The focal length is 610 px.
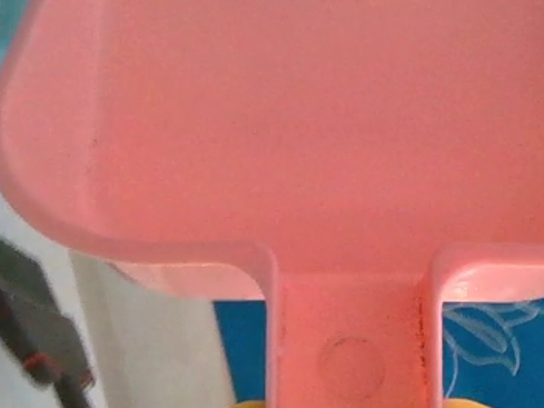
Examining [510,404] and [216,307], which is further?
[216,307]

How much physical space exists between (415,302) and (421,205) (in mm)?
48

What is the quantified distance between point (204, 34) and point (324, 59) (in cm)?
3.0

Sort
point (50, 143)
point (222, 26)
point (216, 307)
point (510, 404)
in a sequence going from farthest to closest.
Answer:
point (216, 307), point (510, 404), point (222, 26), point (50, 143)

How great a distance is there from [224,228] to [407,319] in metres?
0.058

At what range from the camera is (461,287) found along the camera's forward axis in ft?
0.326

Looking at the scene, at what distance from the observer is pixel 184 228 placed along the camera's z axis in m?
0.137

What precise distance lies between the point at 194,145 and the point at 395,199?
1.88 inches

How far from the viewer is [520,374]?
2.140 ft

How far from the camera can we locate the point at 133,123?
14.6 cm

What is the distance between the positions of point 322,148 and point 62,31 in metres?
0.063

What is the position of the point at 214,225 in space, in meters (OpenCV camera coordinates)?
(-0.012, 0.005, 0.137)

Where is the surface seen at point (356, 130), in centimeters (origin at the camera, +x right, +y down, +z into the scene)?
(2.0, -1.7, 14.0)

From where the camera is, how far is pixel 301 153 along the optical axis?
5.51 inches

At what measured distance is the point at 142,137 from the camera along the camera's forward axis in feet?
0.476

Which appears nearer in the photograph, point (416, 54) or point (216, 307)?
point (416, 54)

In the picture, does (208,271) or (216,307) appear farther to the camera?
(216,307)

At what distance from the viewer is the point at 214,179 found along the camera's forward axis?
140 millimetres

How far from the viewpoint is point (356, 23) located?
0.489ft

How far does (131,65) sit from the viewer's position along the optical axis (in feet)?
0.497

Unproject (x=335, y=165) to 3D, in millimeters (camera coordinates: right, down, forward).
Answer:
(15, -9, 138)

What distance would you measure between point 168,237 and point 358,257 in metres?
0.042

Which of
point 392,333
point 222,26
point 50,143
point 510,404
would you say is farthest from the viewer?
point 510,404
